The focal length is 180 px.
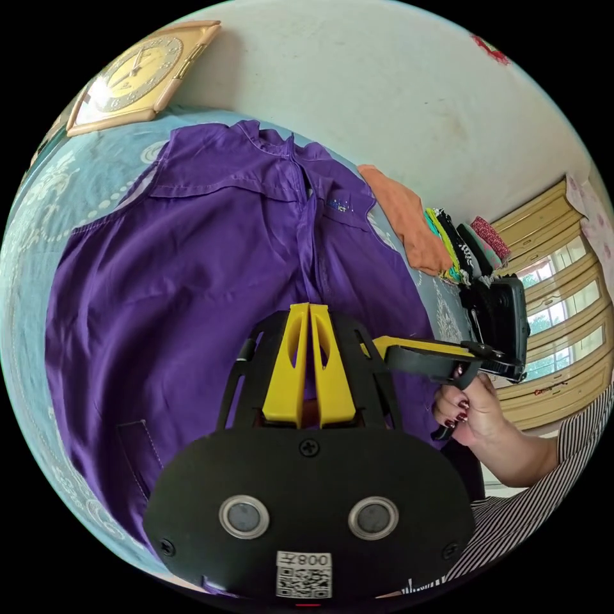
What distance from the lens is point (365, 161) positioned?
0.619m

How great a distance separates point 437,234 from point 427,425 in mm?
850

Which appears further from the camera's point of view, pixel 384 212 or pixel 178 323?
pixel 384 212

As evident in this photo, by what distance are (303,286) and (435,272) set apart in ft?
2.272

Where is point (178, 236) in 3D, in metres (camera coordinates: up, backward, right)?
(0.087, -0.162, -0.149)

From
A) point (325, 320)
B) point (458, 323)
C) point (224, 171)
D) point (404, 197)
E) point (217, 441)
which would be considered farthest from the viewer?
point (458, 323)

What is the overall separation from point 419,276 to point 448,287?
417 mm

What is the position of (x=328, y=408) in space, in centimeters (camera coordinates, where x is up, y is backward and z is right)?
(-3.7, -6.4, 0.7)

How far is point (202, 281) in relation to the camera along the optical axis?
17.5 centimetres

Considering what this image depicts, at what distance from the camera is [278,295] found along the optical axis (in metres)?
0.214

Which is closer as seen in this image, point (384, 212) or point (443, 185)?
point (384, 212)

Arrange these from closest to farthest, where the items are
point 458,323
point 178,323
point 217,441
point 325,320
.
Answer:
point 217,441 → point 325,320 → point 178,323 → point 458,323

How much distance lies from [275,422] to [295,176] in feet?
1.219

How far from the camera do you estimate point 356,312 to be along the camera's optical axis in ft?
0.943

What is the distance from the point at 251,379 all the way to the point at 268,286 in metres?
0.149

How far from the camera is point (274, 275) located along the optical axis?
21.6 centimetres

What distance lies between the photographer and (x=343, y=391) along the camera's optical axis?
0.230 ft

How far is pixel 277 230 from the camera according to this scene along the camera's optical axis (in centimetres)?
25.6

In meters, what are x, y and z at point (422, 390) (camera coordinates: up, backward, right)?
(-0.175, -0.340, 0.257)

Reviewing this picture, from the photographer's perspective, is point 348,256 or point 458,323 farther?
point 458,323

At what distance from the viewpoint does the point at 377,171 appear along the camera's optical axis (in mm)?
545

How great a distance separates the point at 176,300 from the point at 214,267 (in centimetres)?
5.8

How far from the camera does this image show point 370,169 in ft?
1.773
